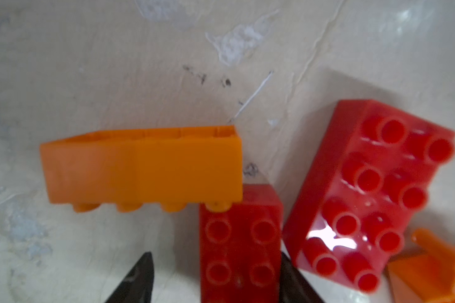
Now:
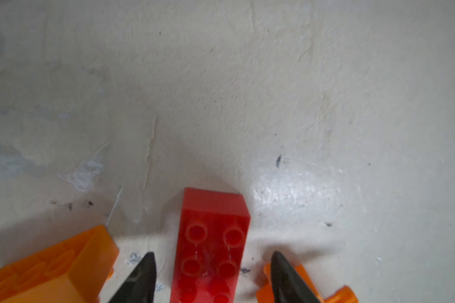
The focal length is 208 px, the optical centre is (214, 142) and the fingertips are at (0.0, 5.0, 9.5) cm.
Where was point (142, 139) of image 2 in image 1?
[320, 18]
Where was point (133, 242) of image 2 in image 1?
[257, 150]
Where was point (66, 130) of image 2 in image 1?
out of view
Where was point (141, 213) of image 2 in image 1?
[281, 114]
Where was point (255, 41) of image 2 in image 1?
out of view
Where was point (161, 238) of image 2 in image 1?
[292, 155]
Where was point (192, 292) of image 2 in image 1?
[355, 219]
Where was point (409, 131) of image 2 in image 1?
out of view
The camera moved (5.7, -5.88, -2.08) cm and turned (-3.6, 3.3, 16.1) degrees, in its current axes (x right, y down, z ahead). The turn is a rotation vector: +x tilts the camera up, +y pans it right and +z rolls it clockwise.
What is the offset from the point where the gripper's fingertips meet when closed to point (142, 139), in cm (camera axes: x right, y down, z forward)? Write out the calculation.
In image 1: (320, 18)
Lens distortion: small
Corrected for the turn = (320, 18) rotated by (3.6, -3.3, -16.1) degrees = (269, -21)
Disparity in y = -21 − 139 = -160 px
Pixels from centre = -21 − 142 = -163 px
Depth = (focal length × move down − pixels from centre × move ahead) / disparity = (208 × (-5.88) − (-163) × (-2.08)) / (-160) = (-1223.04 − 339.04) / (-160) = -1562.08 / (-160) = 9.8 cm
Right of the camera = (x − centre x) × depth / focal length = (142 − 214) × 9.8 / 208 = -3.4 cm
Down from the camera = (y − centre y) × depth / focal length = (139 − 142) × 9.8 / 208 = -0.1 cm
Offset = (right, down, depth) − fingertips = (-3.4, -0.1, 9.8) − (0.0, 5.0, 9.5) = (-3.4, -5.1, 0.3) cm
If I closed now, would that point be between the fingertips? no
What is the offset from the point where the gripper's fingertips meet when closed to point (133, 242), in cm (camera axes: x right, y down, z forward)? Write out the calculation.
In image 1: (257, 150)
Lens distortion: small
Corrected for the turn = (257, 150) rotated by (3.6, -3.3, -16.1) degrees = (244, 127)
Disparity in y = 127 − 242 = -115 px
Pixels from centre = 127 − 142 = -15 px
Depth = (focal length × move down − pixels from centre × move ahead) / disparity = (208 × (-5.88) − (-15) × (-2.08)) / (-115) = (-1223.04 − 31.2) / (-115) = -1254.24 / (-115) = 10.9 cm
Right of the camera ≈ -4.2 cm
Down from the camera ≈ 4.9 cm
Offset = (right, down, depth) − fingertips = (-4.2, 4.9, 10.9) − (0.0, 5.0, 9.5) = (-4.2, -0.1, 1.4) cm
If I closed now, would that point be between the fingertips? maybe
